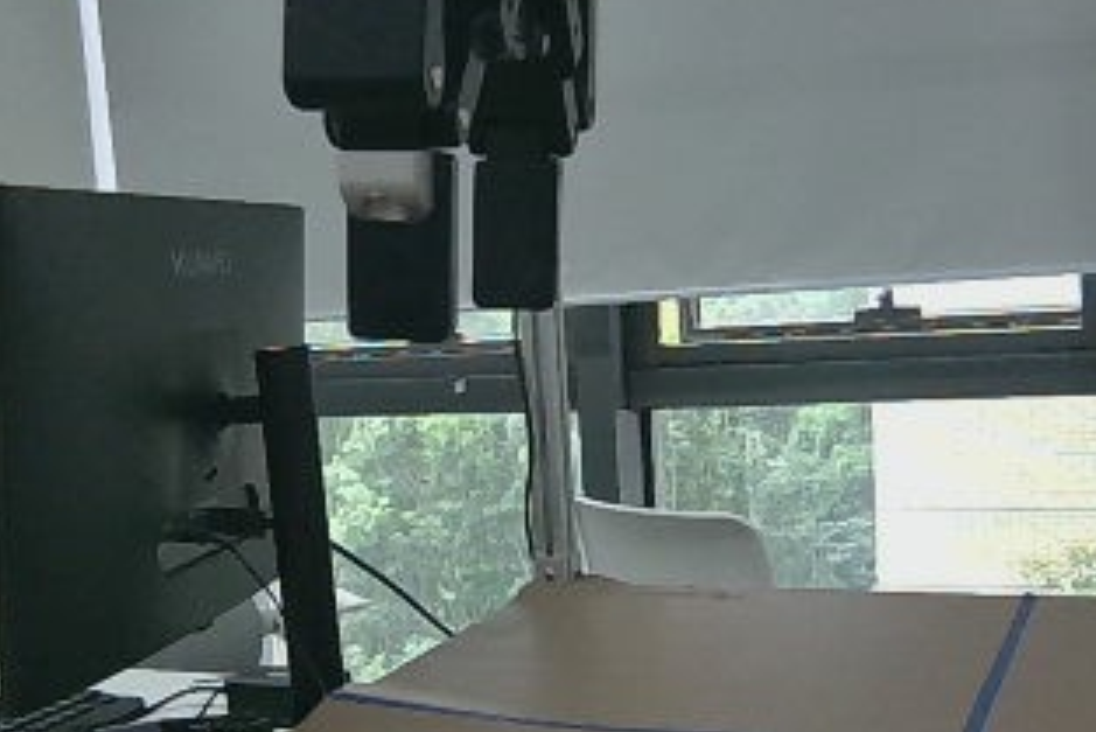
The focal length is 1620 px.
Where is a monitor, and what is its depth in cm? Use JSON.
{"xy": [145, 439], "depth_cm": 111.0}
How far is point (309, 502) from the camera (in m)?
1.20
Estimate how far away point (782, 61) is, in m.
2.46
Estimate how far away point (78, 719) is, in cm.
136.9
